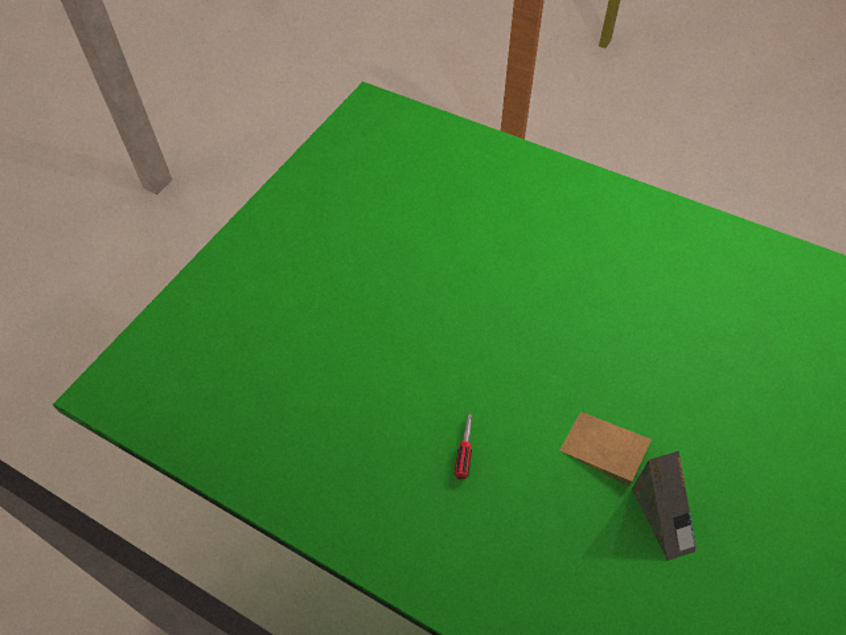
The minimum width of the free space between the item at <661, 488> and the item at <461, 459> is 10 inches.
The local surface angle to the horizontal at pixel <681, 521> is 43°.
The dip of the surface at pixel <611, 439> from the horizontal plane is 10°.
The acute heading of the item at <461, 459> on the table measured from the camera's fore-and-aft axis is 10°.
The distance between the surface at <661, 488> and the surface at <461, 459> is 11 inches.
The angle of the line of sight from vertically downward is 35°.
